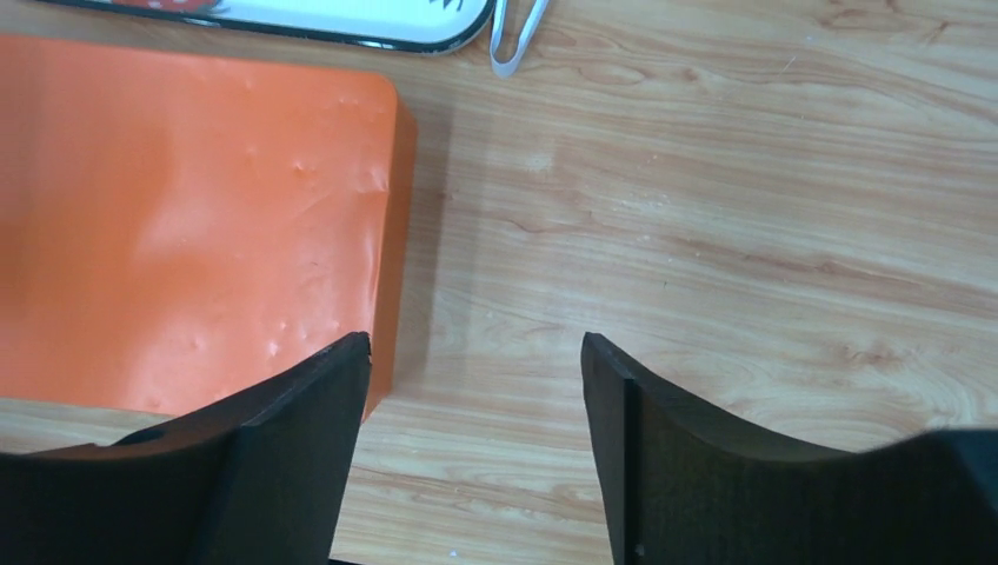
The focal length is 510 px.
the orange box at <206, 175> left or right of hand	left
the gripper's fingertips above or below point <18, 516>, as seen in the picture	above
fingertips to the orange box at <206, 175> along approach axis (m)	0.138
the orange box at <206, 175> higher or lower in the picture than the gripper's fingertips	higher
